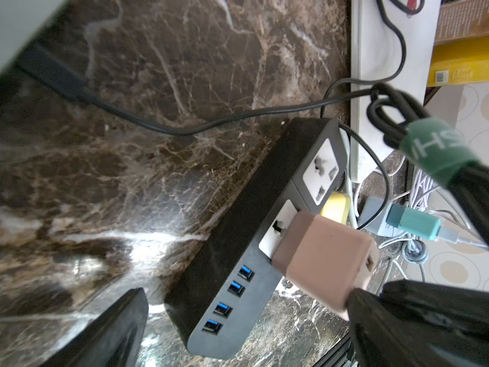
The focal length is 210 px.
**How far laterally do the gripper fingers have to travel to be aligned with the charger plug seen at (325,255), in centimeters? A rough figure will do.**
Laterally, the charger plug seen at (325,255) lies away from the gripper tips by 4 cm right.

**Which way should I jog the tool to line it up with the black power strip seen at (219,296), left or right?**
To line up with the black power strip seen at (219,296), the gripper must shift left.

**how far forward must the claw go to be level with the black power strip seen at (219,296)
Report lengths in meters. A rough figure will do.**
Counting only the direction the gripper points, the black power strip seen at (219,296) is ahead of the jaw tips by 0.01 m.

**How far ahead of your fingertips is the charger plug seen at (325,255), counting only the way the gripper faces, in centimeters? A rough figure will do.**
Moving straight along its axis, the tool tip reaches the level of the charger plug seen at (325,255) after 2 cm.

